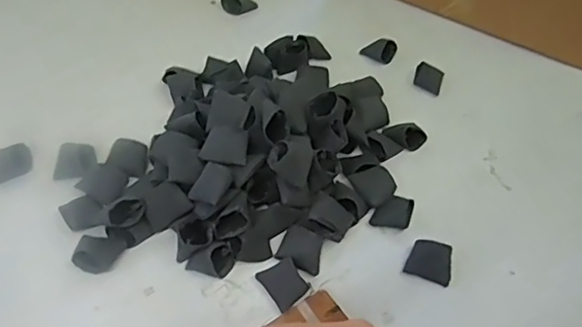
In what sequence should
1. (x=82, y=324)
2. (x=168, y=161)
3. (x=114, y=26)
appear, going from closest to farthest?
(x=82, y=324) → (x=168, y=161) → (x=114, y=26)

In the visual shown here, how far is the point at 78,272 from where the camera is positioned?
0.484 m

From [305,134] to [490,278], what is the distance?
0.222 meters

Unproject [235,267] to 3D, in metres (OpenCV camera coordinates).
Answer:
(-0.050, 0.095, 0.496)

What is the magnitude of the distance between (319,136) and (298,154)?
5.8 centimetres

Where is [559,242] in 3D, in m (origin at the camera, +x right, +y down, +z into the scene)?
(0.271, 0.080, 0.546)

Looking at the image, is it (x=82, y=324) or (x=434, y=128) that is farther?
(x=434, y=128)

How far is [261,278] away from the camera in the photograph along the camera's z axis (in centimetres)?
48.3

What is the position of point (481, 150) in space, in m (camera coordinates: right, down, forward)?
(0.214, -0.015, 0.609)

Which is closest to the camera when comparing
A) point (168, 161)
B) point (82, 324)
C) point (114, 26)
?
point (82, 324)

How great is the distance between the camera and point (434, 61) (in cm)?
67.2

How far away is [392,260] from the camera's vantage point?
51.0 centimetres

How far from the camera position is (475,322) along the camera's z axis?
485 mm

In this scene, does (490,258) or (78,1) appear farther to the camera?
(78,1)

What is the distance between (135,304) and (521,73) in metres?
0.516

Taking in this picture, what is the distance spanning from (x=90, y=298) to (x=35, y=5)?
54.9 cm

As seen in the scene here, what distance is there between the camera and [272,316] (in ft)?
1.528

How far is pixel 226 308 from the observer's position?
47.0cm

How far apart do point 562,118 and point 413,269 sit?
294 mm

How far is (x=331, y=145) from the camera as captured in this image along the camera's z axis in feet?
1.716

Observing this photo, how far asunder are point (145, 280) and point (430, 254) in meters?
0.260

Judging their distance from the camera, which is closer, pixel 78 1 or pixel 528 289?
pixel 528 289

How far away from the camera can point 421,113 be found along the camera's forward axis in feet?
2.072
